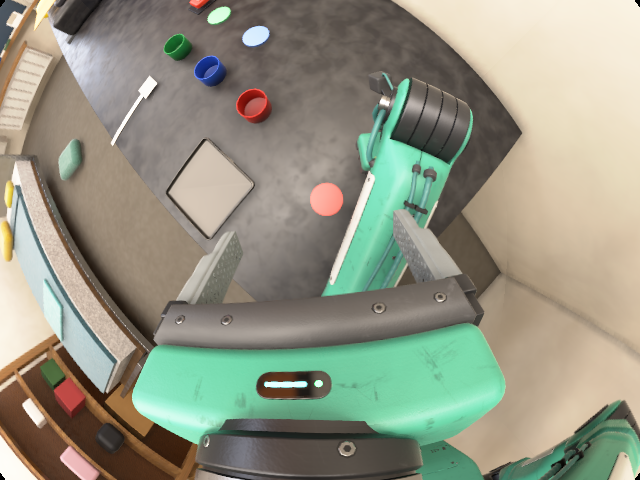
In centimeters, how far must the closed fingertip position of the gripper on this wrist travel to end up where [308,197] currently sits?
30.0

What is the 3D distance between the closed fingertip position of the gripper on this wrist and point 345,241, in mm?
86

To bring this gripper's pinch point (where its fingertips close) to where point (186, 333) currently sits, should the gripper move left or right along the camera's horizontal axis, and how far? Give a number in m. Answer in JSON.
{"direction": "left", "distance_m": 0.042}

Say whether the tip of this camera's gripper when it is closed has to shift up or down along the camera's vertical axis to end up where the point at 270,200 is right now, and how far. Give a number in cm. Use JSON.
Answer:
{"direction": "up", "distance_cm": 7.2}

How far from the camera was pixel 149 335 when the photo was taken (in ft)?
4.636

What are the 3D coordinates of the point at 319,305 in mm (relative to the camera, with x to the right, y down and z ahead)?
(0, 21, 75)

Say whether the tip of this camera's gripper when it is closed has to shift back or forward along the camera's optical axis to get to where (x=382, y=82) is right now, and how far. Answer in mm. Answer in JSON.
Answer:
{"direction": "forward", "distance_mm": 82}

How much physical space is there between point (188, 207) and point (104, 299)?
1423mm

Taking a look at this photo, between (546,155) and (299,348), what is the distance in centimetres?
69.3

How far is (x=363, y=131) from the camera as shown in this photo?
0.426 m

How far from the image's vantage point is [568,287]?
0.580m

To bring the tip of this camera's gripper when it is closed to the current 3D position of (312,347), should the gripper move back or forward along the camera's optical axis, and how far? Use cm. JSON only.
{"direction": "back", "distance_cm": 10.1}

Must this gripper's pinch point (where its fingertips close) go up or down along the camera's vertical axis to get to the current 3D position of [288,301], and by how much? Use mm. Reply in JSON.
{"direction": "down", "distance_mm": 26}

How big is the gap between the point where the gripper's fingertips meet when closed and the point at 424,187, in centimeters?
10.4

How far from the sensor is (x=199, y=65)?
1.210 ft

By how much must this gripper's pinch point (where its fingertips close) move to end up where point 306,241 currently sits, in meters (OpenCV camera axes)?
(-0.023, 0.008, 0.306)

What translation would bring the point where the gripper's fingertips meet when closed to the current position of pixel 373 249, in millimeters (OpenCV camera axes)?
(54, 14, 55)

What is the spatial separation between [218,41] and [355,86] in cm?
35.0

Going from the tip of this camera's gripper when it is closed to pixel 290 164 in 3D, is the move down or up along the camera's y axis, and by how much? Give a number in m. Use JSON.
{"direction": "up", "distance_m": 0.141}

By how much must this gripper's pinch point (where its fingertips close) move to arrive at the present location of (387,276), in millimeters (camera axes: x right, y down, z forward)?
(69, 40, 58)
